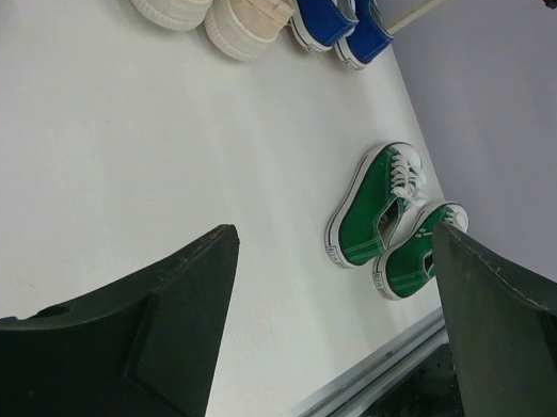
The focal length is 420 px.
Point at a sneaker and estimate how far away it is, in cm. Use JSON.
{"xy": [387, 180], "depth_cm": 57.2}
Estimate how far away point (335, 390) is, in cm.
46.2
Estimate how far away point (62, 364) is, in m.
0.056
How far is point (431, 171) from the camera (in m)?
0.789
